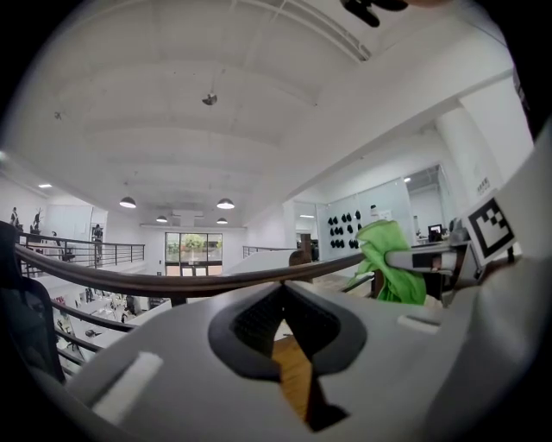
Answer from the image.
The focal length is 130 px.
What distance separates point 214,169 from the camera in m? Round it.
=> Approx. 3.8 metres.
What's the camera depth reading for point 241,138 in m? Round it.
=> Approx. 2.8 metres.
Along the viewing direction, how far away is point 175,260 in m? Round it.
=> Approx. 5.3 metres.
